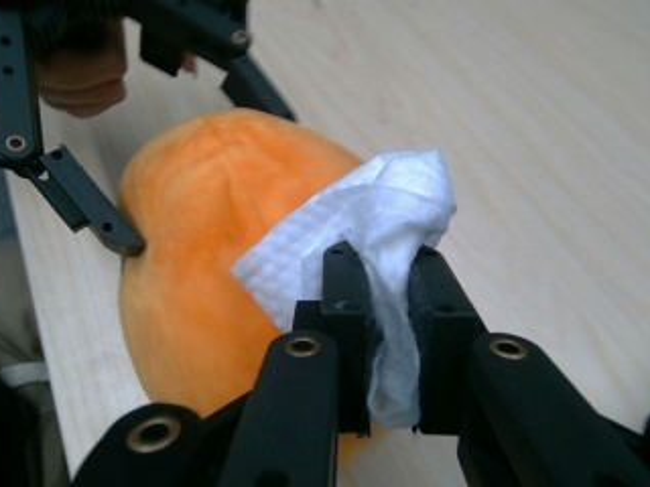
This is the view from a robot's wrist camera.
distance camera to the spot at (366, 61) (mm): 347
viewer distance to the spot at (413, 226) (mm): 97
lens-to-spot at (84, 307) distance (mm): 229
viewer distance to the spot at (33, 70) (mm): 147
the spot at (512, 258) observed depth (mm): 255
